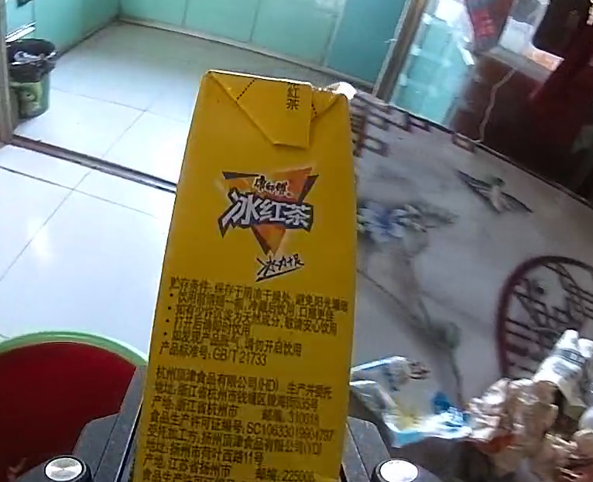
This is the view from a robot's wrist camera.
The green-rimmed red plastic bucket at 15,408 or the tall yellow iced-tea carton at 251,377, farther from camera? -> Probably the green-rimmed red plastic bucket.
The spot at pixel 341,147 or the spot at pixel 33,350, farther from camera? -> Probably the spot at pixel 33,350.
The spot at pixel 210,123 or the spot at pixel 409,255, farther from camera? -> Probably the spot at pixel 409,255.
The spot at pixel 24,51 or the spot at pixel 524,33, farther from camera? -> Probably the spot at pixel 24,51.
What's the camera's distance to the spot at pixel 53,1? (in m) -> That's 1.812 m.
What is the Euclidean distance between the green-rimmed red plastic bucket at 15,408 and the tall yellow iced-tea carton at 251,377? (in m) -> It comes to 0.448 m.
